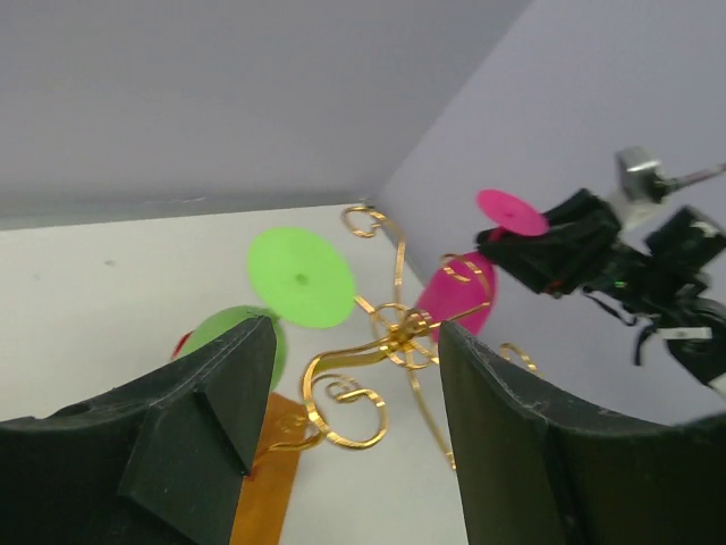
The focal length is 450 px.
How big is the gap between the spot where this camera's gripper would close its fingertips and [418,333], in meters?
0.184

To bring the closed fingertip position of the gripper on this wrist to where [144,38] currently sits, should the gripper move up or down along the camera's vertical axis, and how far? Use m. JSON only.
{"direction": "up", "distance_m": 0.279}

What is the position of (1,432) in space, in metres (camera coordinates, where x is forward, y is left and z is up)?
(0.042, 0.035, -0.015)

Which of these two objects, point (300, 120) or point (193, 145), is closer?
point (193, 145)

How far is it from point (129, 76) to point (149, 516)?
57.2 centimetres

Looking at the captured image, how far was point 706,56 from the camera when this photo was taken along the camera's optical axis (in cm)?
67.3

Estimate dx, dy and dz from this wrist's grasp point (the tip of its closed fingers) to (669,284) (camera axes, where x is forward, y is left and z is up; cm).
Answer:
(27.2, -29.5, 0.9)

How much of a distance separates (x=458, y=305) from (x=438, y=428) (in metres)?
0.344

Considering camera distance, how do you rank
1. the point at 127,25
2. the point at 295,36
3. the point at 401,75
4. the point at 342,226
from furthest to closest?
1. the point at 342,226
2. the point at 401,75
3. the point at 295,36
4. the point at 127,25

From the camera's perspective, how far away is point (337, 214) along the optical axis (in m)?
0.969

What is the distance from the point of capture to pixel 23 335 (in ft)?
1.593

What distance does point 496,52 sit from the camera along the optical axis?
2.823 feet

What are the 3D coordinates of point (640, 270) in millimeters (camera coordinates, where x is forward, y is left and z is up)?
(429, -266, 6)

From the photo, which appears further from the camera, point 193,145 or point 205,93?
point 193,145

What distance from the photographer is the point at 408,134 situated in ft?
3.138

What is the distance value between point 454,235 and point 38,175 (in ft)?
2.451

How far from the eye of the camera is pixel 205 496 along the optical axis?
3.61 inches

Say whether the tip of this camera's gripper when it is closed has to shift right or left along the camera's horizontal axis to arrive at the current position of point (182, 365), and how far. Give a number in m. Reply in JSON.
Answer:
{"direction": "left", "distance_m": 0.037}

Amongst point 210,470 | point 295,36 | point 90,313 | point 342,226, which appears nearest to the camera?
point 210,470

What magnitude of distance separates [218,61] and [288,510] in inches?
22.04

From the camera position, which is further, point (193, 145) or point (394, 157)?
point (394, 157)

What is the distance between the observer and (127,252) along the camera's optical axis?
2.041 feet

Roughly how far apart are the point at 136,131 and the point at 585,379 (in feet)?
2.859

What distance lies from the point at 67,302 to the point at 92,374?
100 mm

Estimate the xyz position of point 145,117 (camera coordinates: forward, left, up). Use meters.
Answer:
(0.573, 0.289, 0.207)

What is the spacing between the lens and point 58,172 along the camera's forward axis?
0.572 m

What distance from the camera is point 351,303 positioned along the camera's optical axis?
0.945 ft
